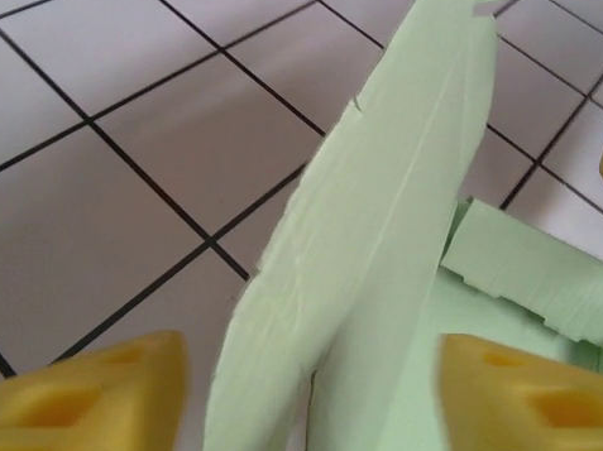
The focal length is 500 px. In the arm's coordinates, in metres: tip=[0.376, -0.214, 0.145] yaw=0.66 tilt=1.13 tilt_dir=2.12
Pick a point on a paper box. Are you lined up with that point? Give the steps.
Paper box: pixel (349, 302)
Where the gripper would land if it went straight down: (311, 357)
Offset right in the picture ≈ 0.009 m
Offset up in the picture ≈ 0.013 m
Picture right, in the arm's axes = (cos(yaw), sin(yaw)) = (cos(0.66), sin(0.66)) = (0.790, 0.613)
Picture up, in the arm's axes = (-sin(yaw), cos(yaw)) = (-0.613, 0.790)
Move = offset right × picture right + offset up × picture up = 0.009 × (0.790, 0.613) + 0.013 × (-0.613, 0.790) = (-0.001, 0.016) m
New position = tip + move = (0.376, -0.214) + (-0.001, 0.016) = (0.375, -0.198) m
Distance to move = √((-0.001)² + 0.016²) = 0.016 m
Lined up (within 0.02 m)? 0.016 < 0.02, so yes
